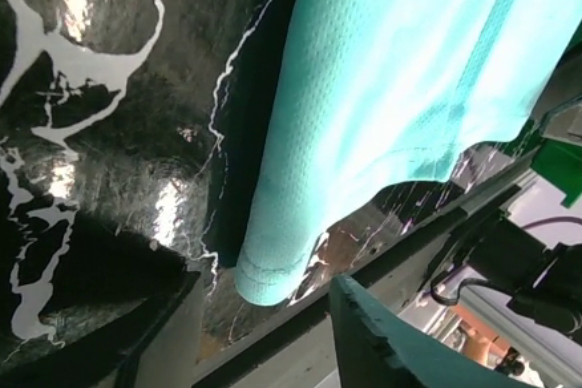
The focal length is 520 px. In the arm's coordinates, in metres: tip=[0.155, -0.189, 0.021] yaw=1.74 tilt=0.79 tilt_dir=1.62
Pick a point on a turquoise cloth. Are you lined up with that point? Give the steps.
Turquoise cloth: at (441, 5)
Where the gripper would land if lowered straight down: (251, 275)
Gap right in the image ≈ 0.071 m
Gap up in the image ≈ 0.055 m
Image right, in the arm's axes = (cos(yaw), sin(yaw)) = (cos(1.74), sin(1.74)) = (-0.168, 0.986)
Image up, in the arm's axes = (-sin(yaw), cos(yaw)) = (-0.986, -0.168)
Move = gap right * image right + gap up * image up = 0.071 * (-0.168, 0.986) + 0.055 * (-0.986, -0.168) = (-0.066, 0.061) m
Target = tip + move = (0.155, -0.189) + (-0.066, 0.061) = (0.089, -0.128) m
Length of the move = sqrt((-0.066)^2 + 0.061^2) = 0.090 m
Lined up (within 0.02 m)? 0.090 >= 0.02, so no
